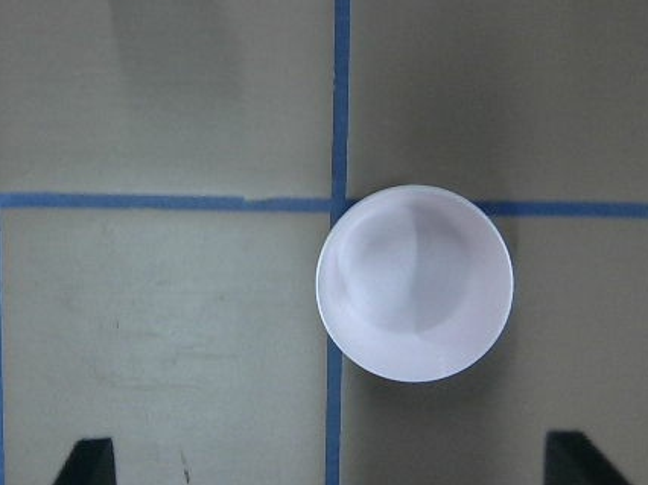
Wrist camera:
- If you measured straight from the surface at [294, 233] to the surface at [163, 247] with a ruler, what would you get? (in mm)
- Around 90 millimeters.
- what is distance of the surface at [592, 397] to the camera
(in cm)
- Around 50.1 centimeters.
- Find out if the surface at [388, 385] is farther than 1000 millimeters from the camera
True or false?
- False.
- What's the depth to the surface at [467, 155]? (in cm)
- Around 46.8 centimeters.
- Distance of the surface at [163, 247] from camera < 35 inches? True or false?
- True.
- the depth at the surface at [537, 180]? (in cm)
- Around 47.1 centimeters.
